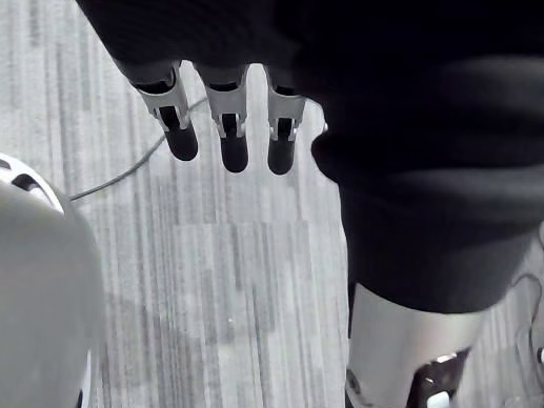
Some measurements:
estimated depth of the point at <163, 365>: 0.577m
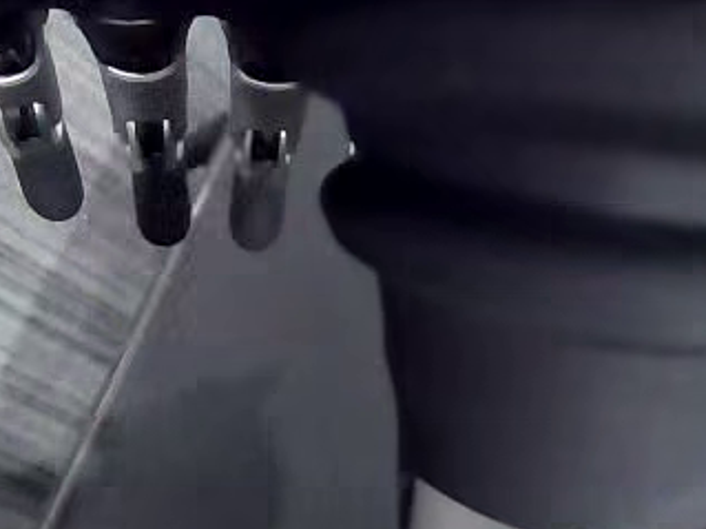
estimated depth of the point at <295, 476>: 0.213m
